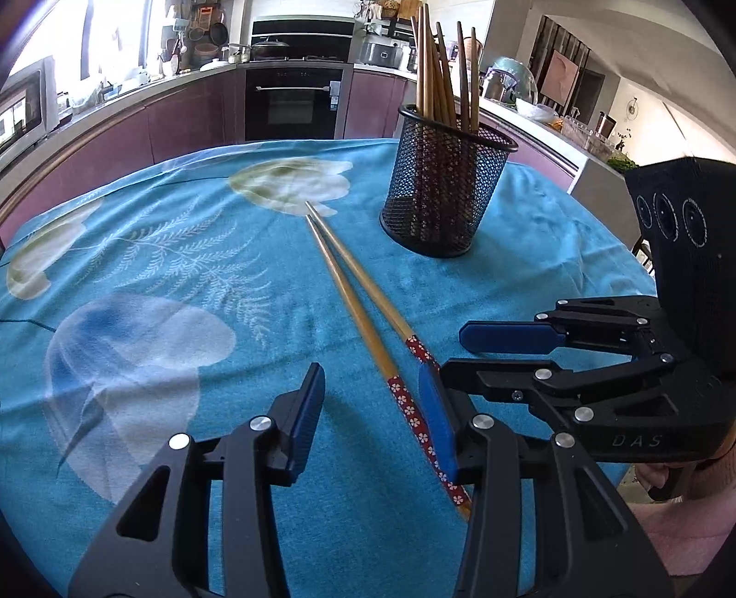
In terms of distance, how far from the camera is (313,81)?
5.446 ft

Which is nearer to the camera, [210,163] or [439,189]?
[439,189]

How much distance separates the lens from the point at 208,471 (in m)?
0.061

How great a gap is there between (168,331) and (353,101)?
2328mm

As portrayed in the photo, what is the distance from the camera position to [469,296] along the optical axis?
18.6 centimetres

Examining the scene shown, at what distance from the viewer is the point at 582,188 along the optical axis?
0.543 metres

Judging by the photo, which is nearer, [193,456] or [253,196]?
[193,456]

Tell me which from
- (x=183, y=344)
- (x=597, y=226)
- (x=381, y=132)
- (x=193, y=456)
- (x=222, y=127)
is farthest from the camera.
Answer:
(x=381, y=132)

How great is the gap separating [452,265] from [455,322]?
0.179 ft

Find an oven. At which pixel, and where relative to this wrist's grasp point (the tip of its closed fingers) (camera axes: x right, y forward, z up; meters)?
(294, 104), offset (-0.597, 1.653, 1.544)

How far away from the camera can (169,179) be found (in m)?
0.223

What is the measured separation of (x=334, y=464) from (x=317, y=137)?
243.4cm

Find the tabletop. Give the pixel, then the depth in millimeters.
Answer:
[528,285], 206 millimeters

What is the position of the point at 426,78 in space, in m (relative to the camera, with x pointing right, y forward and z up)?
(0.043, 0.168, 0.169)

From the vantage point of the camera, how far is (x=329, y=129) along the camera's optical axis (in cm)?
201.4

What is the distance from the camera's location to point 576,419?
6.4 cm

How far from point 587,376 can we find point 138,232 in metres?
0.299

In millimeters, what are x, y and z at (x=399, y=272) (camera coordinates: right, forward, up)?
(20, 191, 17)

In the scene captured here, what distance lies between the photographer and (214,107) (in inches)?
50.76
